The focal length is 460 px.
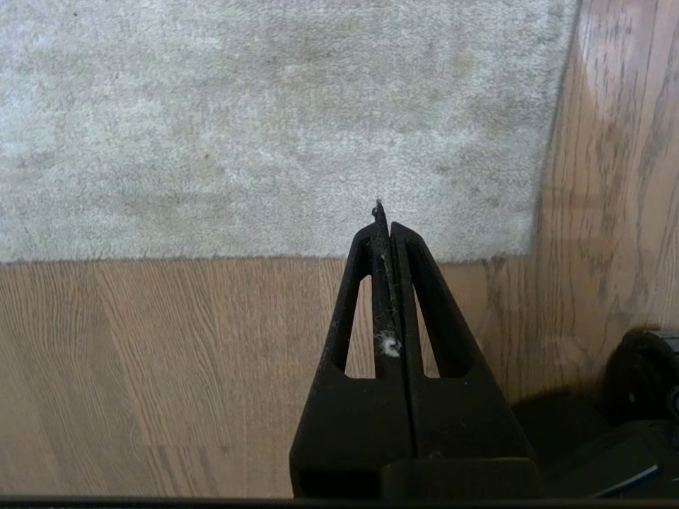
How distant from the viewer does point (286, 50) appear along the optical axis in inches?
16.41

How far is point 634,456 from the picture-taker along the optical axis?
35.7 centimetres

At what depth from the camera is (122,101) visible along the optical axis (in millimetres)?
439

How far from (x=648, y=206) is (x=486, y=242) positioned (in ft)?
0.588

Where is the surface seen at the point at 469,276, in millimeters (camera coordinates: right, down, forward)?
(146, 24, 514)

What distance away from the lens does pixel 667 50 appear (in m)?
0.415

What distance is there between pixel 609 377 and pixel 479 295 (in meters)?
0.205

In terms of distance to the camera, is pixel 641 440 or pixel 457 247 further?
pixel 457 247

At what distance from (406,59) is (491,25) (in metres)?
0.078

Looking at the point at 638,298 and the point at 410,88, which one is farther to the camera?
the point at 638,298

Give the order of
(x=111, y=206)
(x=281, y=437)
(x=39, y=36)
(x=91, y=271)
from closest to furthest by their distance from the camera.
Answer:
(x=39, y=36), (x=111, y=206), (x=91, y=271), (x=281, y=437)

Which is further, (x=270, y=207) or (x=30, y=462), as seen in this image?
(x=30, y=462)

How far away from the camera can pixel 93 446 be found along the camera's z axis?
63.2 centimetres

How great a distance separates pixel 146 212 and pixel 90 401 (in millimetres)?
294

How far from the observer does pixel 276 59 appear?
42.0cm

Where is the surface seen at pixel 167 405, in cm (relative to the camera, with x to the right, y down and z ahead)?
(-22.2, 19.5, 59.7)

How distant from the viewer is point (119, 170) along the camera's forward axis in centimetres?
46.5

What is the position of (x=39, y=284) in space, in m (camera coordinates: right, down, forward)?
(-0.346, 0.035, 0.534)

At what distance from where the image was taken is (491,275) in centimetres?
51.2

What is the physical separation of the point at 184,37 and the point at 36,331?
397mm

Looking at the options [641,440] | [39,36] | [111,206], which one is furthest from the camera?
[111,206]

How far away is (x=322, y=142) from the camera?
0.448 m

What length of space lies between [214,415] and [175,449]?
0.286 feet
